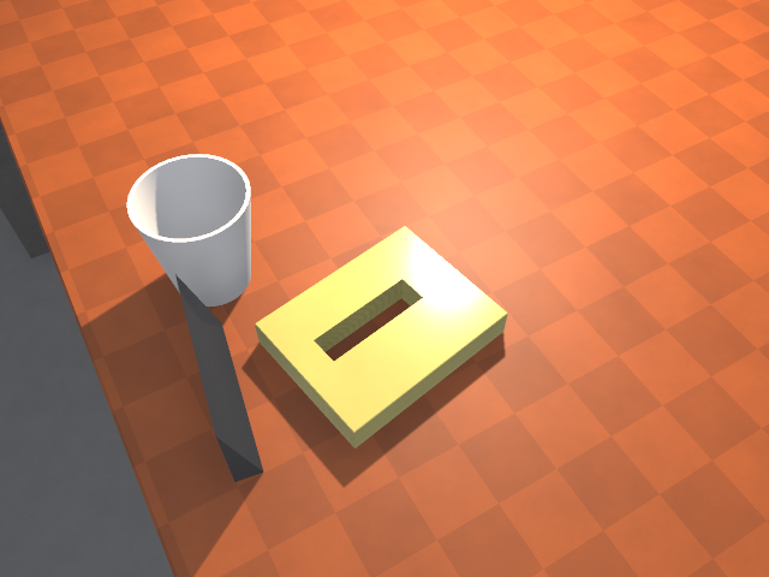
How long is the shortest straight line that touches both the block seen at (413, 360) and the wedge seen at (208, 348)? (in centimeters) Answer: 2.1
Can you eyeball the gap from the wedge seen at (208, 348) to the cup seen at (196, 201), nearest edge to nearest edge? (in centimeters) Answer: 1.2
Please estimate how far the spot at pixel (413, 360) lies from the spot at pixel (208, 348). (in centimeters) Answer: 13.2
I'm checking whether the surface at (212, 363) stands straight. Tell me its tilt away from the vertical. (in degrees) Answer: 16
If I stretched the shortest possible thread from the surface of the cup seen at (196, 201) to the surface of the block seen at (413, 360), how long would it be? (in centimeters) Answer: 3.9
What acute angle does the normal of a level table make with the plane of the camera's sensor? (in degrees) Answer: 53
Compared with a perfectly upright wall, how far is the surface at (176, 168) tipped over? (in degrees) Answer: 9
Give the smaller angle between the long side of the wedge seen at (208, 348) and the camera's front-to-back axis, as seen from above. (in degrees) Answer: 21
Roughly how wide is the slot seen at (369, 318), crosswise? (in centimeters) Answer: 2.2
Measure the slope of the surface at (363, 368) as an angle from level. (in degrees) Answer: 0
